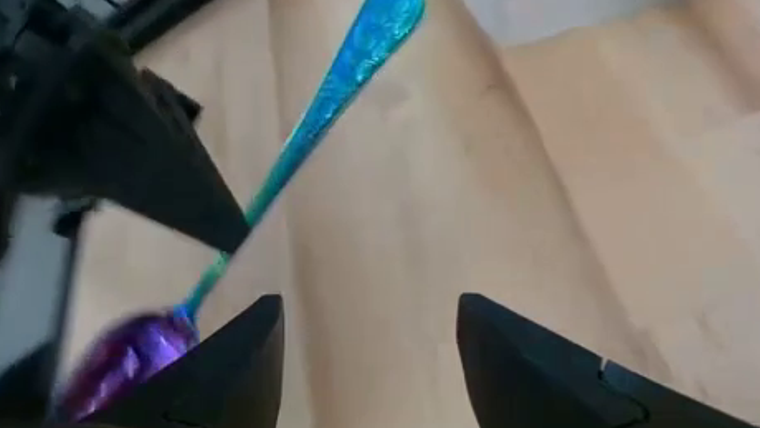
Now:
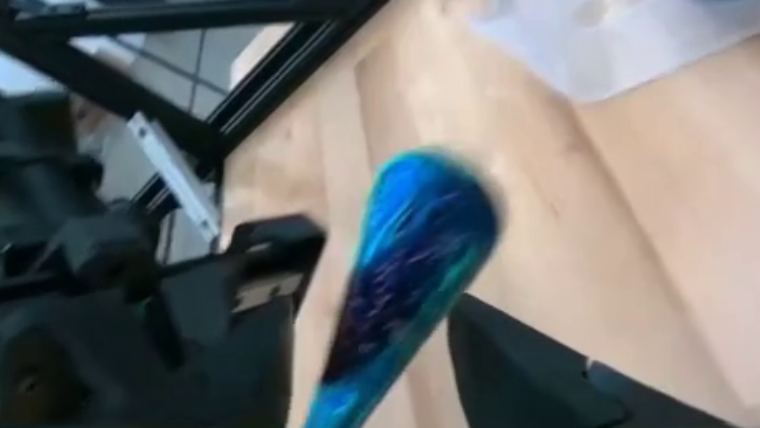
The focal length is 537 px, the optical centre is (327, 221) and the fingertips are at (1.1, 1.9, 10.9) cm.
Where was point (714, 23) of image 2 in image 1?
out of view
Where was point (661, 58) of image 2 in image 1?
[585, 6]
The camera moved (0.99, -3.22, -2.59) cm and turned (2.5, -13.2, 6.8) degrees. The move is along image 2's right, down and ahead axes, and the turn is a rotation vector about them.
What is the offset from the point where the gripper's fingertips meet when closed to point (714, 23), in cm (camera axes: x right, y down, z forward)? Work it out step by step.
In image 1: out of view, so can't triangulate
Depth by eye ≈ 22.8 cm
Right of the camera ≈ 16.7 cm
Down from the camera ≈ -8.5 cm
Offset = (right, down, depth) - fingertips = (16.7, -8.5, 22.8) - (1.1, 1.9, 10.9) = (15.6, -10.4, 11.9) cm
Between the fingers? no
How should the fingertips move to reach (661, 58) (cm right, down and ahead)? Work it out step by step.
In image 1: (585, 6)
Lens distortion: small
With the camera's turn undone = (585, 6) rotated by (-2.5, 13.2, -6.8) degrees = (720, -37)
Disparity in y = -37 - 58 = -95 px
Pixels from centre = -37 - 221 = -258 px
Depth = (focal length * move down - pixels from centre * move ahead) / disparity = (537 * (-3.22) - (-258) * (-2.59)) / (-95) = (-1729.14 - 668.22) / (-95) = -2397.36 / (-95) = 25.2 cm
Right of the camera ≈ 15.9 cm
Down from the camera ≈ -7.8 cm
Offset = (right, down, depth) - fingertips = (15.9, -7.8, 25.2) - (1.1, 1.9, 10.9) = (14.8, -9.7, 14.3) cm
Between the fingers? no
